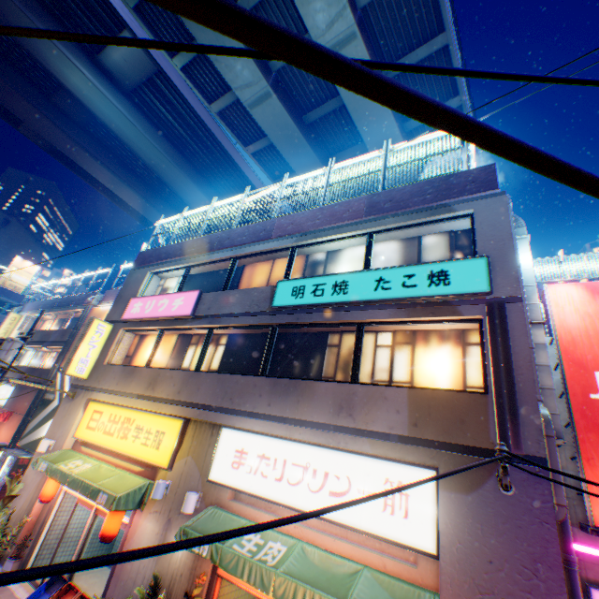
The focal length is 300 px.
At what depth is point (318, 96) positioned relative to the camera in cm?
1861

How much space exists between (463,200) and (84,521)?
16.9 m

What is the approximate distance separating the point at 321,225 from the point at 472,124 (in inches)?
385

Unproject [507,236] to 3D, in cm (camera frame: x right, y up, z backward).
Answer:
(477, 145, -687)

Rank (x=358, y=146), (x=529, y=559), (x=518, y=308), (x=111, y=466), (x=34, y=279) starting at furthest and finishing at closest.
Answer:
(x=34, y=279), (x=358, y=146), (x=111, y=466), (x=518, y=308), (x=529, y=559)

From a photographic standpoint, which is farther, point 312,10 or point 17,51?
point 17,51

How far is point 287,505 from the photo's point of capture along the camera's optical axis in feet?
21.3

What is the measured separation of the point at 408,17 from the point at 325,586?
21.6m

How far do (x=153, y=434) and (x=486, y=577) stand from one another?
8.92 m

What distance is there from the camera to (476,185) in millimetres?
7875

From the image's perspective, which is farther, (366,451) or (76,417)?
(76,417)

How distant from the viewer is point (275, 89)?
57.8ft

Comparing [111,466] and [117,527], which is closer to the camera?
[117,527]

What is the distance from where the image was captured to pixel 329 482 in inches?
249

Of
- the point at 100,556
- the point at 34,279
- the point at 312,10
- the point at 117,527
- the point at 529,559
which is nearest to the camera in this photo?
the point at 100,556

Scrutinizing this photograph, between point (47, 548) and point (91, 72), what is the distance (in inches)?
1036

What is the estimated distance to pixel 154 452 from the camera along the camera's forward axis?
9.06 meters

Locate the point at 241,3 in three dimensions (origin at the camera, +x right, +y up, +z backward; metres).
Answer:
(-2.94, 14.87, -15.03)

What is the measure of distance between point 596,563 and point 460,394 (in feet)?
12.7

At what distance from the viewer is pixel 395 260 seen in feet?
28.8

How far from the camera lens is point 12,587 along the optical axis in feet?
28.9

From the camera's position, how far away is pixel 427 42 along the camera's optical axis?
1548 cm

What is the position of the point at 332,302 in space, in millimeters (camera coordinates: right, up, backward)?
(914, -90, -8242)
